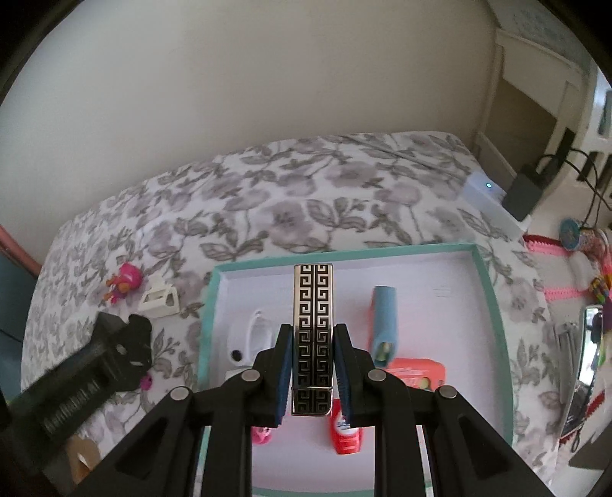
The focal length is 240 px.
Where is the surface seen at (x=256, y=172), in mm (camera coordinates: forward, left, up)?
(358, 90, 159)

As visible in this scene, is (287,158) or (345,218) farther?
(287,158)

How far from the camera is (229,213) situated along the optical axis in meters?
0.310

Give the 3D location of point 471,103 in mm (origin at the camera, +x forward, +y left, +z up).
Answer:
(320, -346, 357)

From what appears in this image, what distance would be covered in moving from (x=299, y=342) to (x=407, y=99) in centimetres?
48.0

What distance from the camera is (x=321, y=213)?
291 mm

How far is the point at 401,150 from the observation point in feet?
1.129

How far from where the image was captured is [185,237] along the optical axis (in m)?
0.311

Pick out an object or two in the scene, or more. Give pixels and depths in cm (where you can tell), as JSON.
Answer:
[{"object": "red tube", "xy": [344, 432], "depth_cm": 15.7}, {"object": "tray", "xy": [344, 254], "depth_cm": 23.3}, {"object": "black adapter", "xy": [524, 195]}]

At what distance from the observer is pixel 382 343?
6.17 inches

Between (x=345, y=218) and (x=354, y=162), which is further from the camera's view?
(x=354, y=162)

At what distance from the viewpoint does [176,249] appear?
30.4 centimetres

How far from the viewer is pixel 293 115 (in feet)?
1.259

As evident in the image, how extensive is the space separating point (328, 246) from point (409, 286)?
102mm

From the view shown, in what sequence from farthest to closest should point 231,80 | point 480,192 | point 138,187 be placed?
point 138,187 > point 231,80 > point 480,192

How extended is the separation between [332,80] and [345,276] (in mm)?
357

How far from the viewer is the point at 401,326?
0.213 metres

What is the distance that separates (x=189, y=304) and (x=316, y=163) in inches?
10.97
